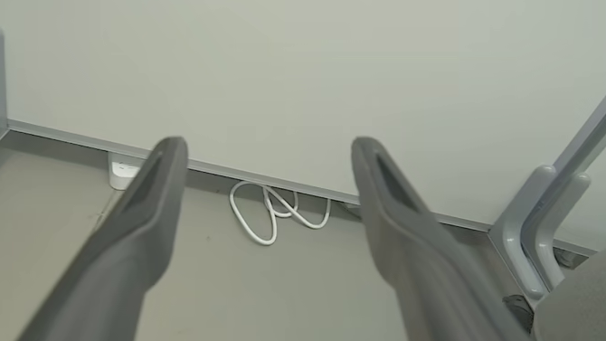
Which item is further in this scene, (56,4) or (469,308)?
(56,4)

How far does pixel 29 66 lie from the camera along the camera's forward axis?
2.076 feet

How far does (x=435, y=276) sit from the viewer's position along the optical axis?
7.1 cm

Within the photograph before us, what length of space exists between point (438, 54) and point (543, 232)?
1.516ft

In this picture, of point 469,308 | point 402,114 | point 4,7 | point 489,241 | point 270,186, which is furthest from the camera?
point 489,241

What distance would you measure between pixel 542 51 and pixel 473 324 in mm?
720

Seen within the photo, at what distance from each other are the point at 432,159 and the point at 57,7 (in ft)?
2.101

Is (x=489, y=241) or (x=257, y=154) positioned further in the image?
(x=489, y=241)

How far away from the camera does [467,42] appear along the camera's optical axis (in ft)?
2.126

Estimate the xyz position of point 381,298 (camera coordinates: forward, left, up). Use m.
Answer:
(0.770, -0.130, -0.211)

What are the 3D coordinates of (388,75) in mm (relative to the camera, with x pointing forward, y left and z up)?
(676, -132, 147)

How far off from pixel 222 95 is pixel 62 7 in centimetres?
25.8

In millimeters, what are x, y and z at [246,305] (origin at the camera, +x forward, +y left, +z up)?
(674, 83, -196)

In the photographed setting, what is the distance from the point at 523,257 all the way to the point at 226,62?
2.147 feet

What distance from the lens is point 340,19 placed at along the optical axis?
616mm

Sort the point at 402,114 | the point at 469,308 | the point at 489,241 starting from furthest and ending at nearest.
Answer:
the point at 489,241, the point at 402,114, the point at 469,308

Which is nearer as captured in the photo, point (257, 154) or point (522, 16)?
point (522, 16)

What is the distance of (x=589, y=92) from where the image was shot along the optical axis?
28.22 inches

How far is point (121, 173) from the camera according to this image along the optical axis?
29.54 inches

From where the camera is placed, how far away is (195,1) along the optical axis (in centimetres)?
58.6

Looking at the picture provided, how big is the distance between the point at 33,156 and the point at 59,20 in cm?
27.4

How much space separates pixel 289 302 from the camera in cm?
70.4

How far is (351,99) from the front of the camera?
2.297 ft
